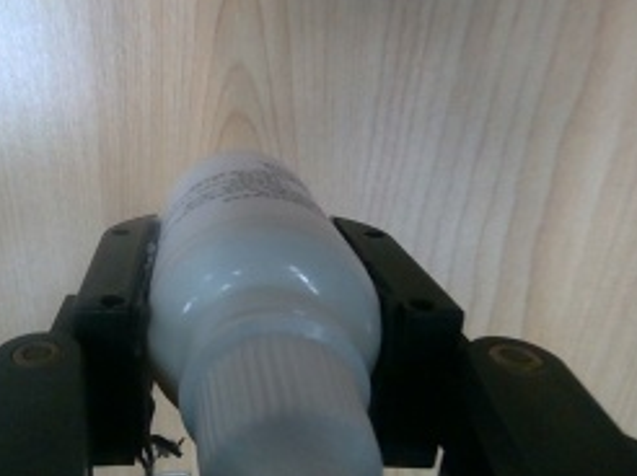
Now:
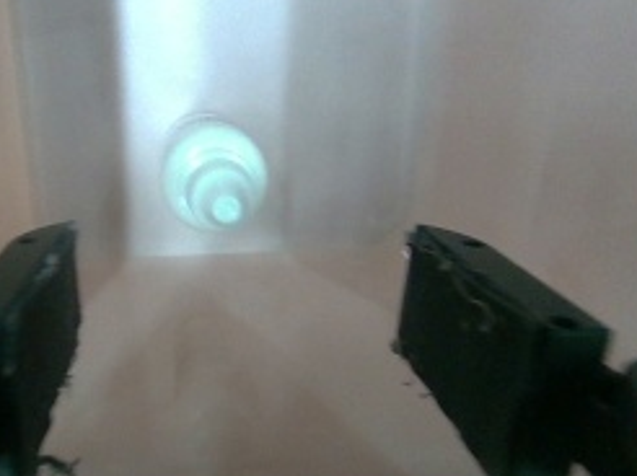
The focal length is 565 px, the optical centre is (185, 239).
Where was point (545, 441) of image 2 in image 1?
on the gripper
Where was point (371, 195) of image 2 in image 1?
out of view
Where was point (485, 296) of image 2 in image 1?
on the gripper
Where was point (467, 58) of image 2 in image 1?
out of view
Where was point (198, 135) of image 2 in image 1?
out of view
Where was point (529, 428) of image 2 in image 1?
on the gripper
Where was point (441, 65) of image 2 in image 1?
out of view
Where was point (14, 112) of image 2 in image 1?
out of view
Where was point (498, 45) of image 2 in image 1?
out of view
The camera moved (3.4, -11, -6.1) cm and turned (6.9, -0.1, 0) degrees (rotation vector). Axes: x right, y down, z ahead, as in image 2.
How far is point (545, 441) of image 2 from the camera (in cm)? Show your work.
Match in image 1: it moves with the camera, so can't triangulate
Estimated depth ≈ 7.4 cm
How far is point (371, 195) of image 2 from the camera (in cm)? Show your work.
Match in image 1: out of view, so can't triangulate
Estimated depth ≈ 21.2 cm
